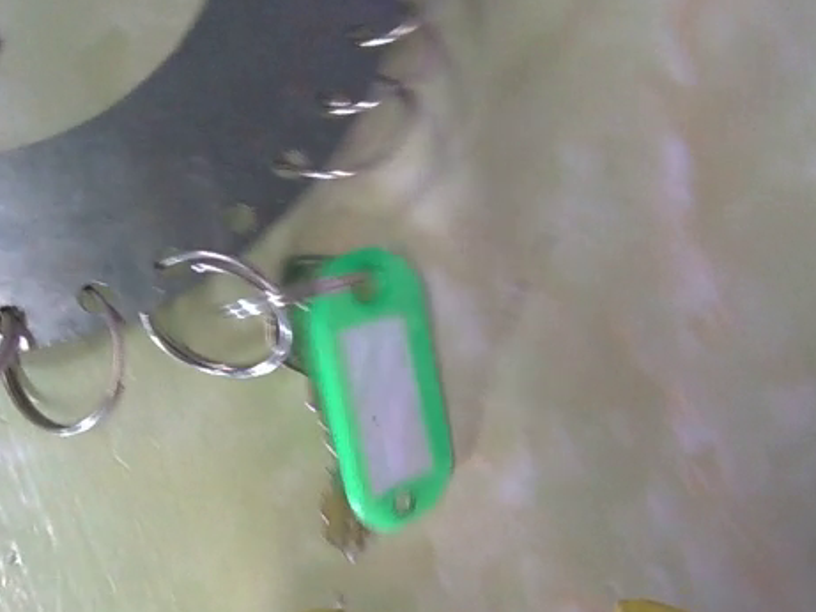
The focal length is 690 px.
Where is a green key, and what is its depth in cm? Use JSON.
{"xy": [363, 336], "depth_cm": 11.8}
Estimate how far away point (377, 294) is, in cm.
11.9
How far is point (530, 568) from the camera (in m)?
0.135
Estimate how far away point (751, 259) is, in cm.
14.3
